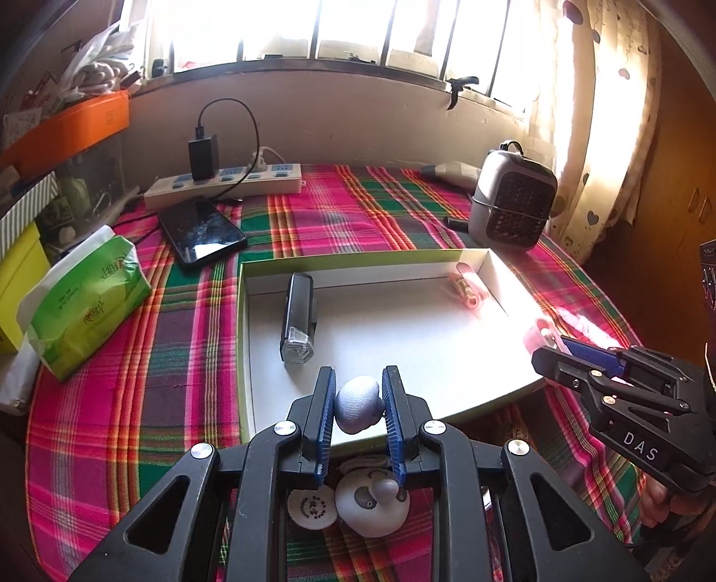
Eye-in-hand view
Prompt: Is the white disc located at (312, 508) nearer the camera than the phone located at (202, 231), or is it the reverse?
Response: white disc

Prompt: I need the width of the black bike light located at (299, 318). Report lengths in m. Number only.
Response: 0.021

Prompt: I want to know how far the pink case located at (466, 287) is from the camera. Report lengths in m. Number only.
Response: 0.249

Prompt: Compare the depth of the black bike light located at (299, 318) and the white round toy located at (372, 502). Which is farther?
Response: black bike light

